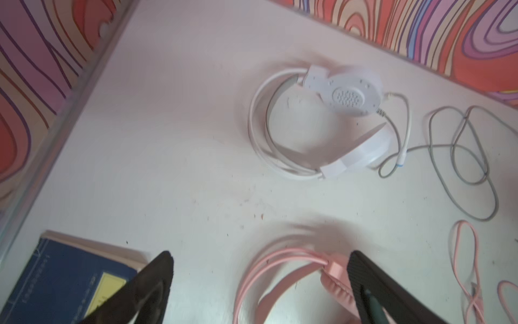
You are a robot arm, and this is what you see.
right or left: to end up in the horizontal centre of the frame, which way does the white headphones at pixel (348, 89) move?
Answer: left
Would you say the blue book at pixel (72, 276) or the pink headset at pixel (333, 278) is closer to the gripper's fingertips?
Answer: the pink headset
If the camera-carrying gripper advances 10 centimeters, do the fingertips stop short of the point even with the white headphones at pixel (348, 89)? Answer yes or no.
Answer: yes
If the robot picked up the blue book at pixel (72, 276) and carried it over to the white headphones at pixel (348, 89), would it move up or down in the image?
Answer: up
